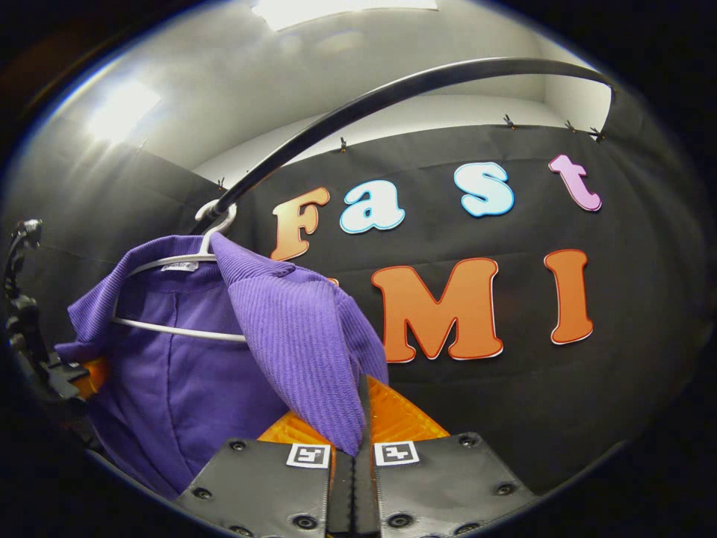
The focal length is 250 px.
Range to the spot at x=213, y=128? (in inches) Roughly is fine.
66
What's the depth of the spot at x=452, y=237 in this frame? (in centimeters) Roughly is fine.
72
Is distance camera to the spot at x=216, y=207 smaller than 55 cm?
Yes.
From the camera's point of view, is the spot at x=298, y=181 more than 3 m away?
No.
